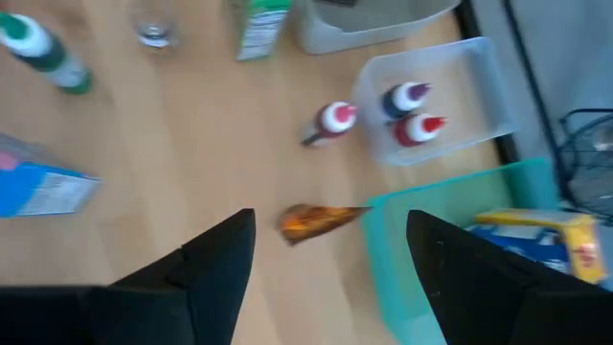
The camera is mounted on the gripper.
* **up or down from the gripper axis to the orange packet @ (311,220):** down
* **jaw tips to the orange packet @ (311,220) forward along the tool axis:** 0.162 m
